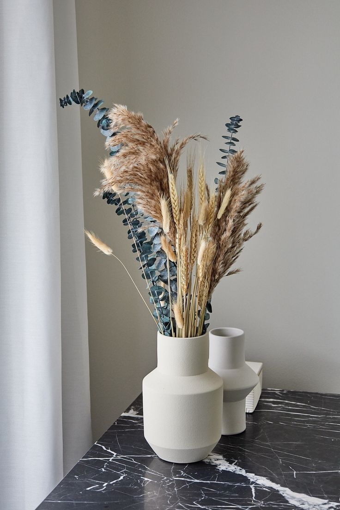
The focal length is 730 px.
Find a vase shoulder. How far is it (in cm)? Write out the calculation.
Position in the image: (182, 382)
Endpoints: (142, 382), (222, 382)
Apparent size = 222 - 142 = 80 px
Physical size ≈ 12.9 cm
Distance = focal length · physical size / apparent size = 730 · 12.9 / 80 = 117.7 cm
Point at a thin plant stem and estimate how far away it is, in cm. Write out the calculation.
Position in the image: (169, 285)
Endpoints: (167, 234), (172, 335)
Apparent size = √((172 - 167)² + (335 - 234)²) = 101 px
Physical size ≈ 16.4 cm
Distance = focal length · physical size / apparent size = 730 · 16.4 / 101 = 118.5 cm
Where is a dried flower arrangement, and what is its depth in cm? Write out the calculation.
Position in the image: (172, 211)
Endpoints: (90, 91), (207, 326)
Apparent size = √((207 - 90)² + (326 - 91)²) = 263 px
Physical size ≈ 41.9 cm
Distance = focal length · physical size / apparent size = 730 · 41.9 / 263 = 116.3 cm
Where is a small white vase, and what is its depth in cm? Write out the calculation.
Position in the image: (182, 401)
Endpoints: (182, 338), (182, 462)
Apparent size = 462 - 338 = 124 px
Physical size ≈ 20.0 cm
Distance = focal length · physical size / apparent size = 730 · 20.0 / 124 = 117.7 cm
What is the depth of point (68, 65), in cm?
143.2
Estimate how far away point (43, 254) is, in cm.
130.0
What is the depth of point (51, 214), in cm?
131.9
